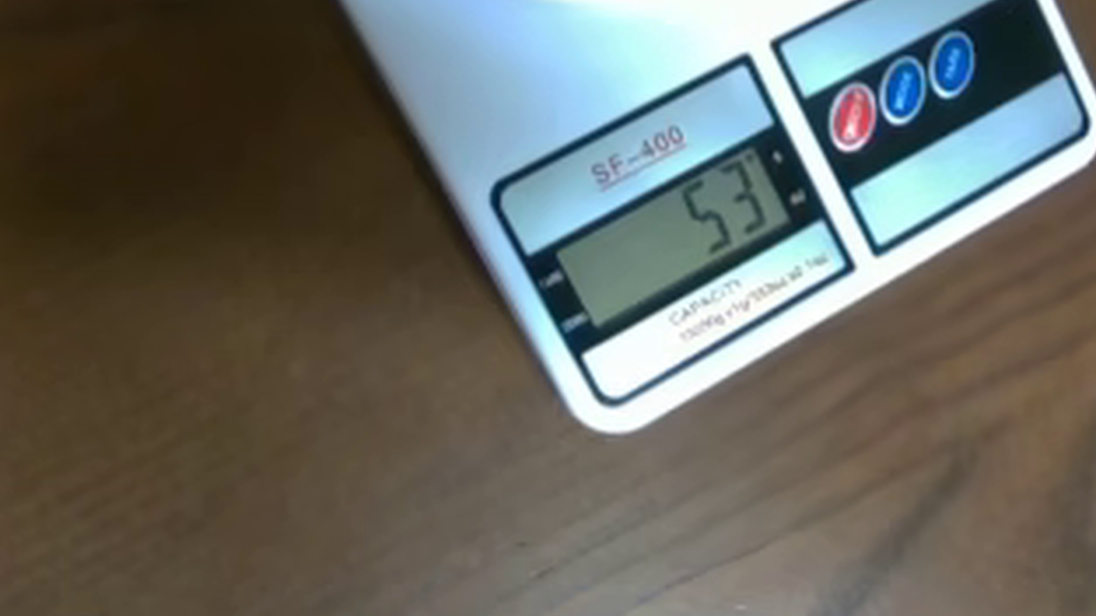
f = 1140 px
Prompt: If you ran np.flipud on the photo, which side would the scale @ x=730, y=68 appear on, right or left?
[A] left [B] right
Response: [B] right

Prompt: To drag the display toward the middle of the image, which side of it do you hold, left or right?
[A] right [B] left
Response: [B] left

Prompt: If you counted objects on each side of the photo's vertical midline, which side's count, left or right, would include the display?
[A] right [B] left
Response: [A] right

